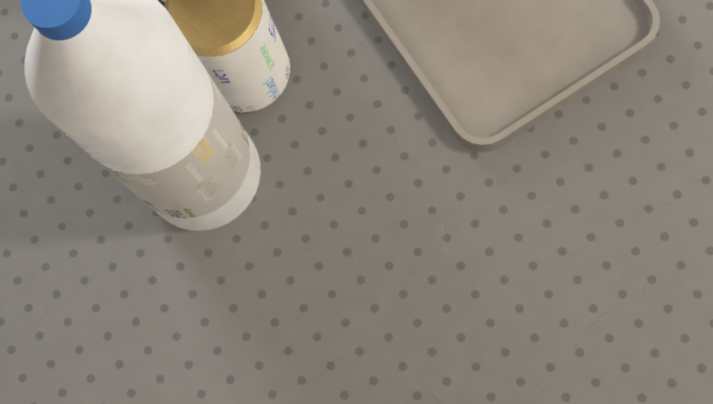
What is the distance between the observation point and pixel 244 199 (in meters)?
0.83

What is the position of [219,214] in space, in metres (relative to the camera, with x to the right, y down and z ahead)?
(-0.097, 0.009, 0.813)

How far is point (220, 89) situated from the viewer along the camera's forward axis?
81.0cm

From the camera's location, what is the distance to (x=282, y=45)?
0.83 m

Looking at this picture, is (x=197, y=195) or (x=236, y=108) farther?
(x=236, y=108)

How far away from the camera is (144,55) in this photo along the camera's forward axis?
1.970 feet

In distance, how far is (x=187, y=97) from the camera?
0.65m

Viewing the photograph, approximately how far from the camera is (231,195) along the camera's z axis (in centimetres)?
79.9

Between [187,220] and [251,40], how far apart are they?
0.14 metres

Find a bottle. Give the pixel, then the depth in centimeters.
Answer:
[141, 106], 61.1 centimeters

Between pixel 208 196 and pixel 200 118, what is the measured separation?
0.10m

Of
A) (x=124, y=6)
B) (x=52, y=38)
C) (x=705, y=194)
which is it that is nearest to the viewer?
(x=52, y=38)

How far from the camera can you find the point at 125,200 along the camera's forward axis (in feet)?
2.80

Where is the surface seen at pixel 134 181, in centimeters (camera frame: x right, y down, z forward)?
(-13.7, -1.3, 71.1)

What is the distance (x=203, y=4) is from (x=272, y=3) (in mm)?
135

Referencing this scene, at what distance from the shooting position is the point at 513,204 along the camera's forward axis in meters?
0.82

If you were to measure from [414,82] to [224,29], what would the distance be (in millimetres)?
168

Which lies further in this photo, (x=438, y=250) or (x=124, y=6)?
(x=438, y=250)
